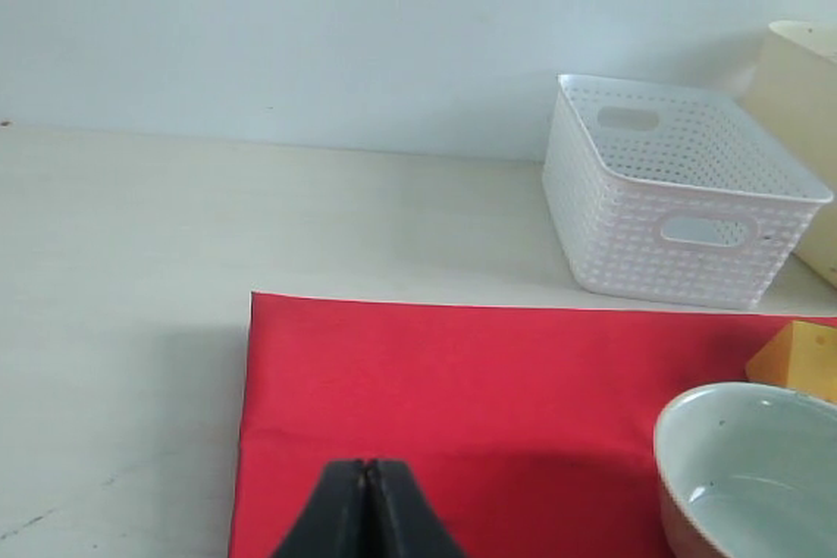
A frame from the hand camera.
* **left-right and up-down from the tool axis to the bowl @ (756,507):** Right 17 cm and down 12 cm.
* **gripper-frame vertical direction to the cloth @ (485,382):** Down.
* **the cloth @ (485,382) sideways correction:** Right 6 cm.
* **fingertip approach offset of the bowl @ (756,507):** 18 cm.
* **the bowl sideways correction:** Right 17 cm.
